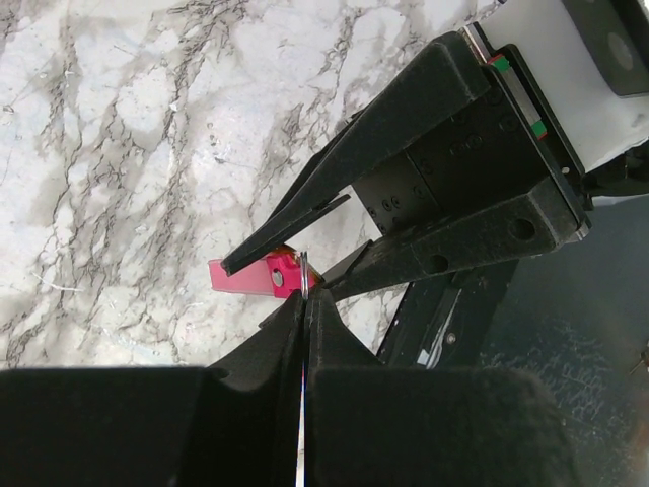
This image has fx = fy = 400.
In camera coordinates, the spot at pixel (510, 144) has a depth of 4.9 inches.
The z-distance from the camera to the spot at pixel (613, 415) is 22.2 inches.
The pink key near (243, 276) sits 7.4 inches from the camera.
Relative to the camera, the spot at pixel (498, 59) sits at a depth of 4.8 inches.
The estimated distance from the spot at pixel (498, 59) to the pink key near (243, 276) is 5.3 inches.
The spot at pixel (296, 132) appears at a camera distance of 16.7 inches.
